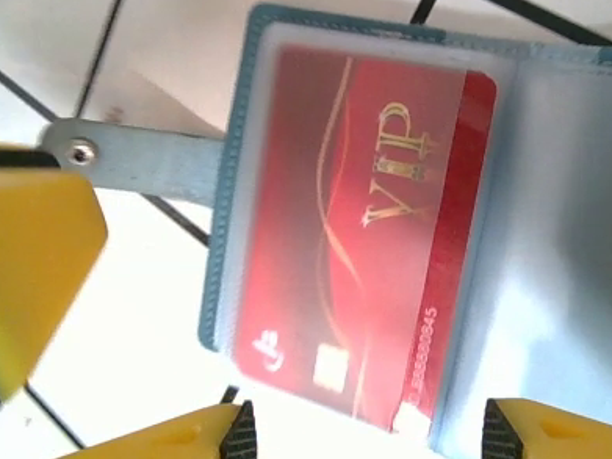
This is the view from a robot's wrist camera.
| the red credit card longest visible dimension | 85 millimeters |
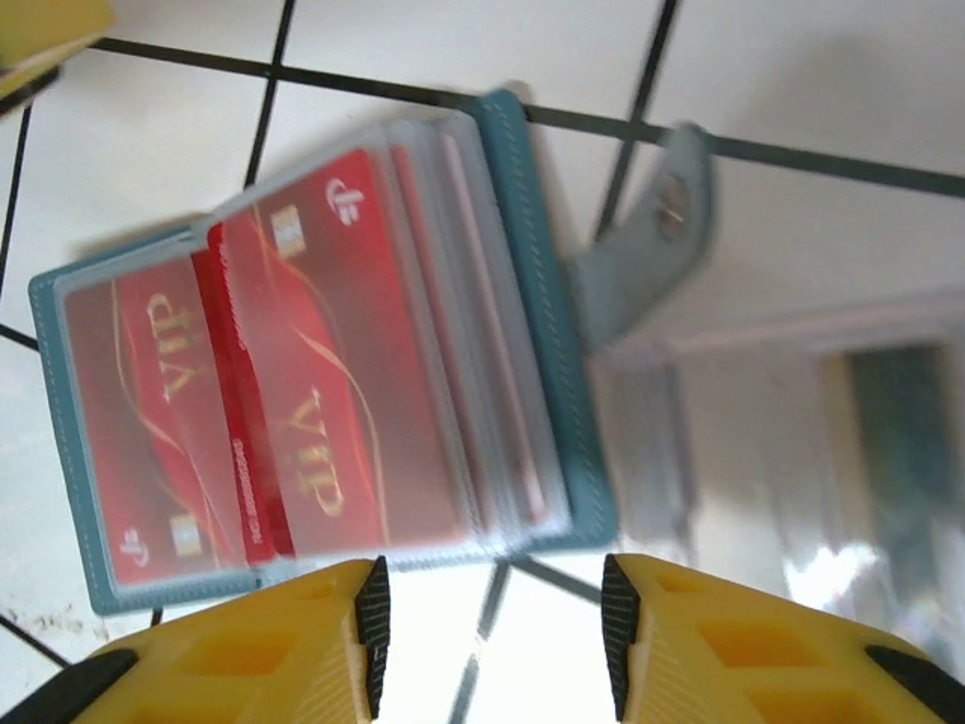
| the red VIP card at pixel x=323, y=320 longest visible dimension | 86 millimeters |
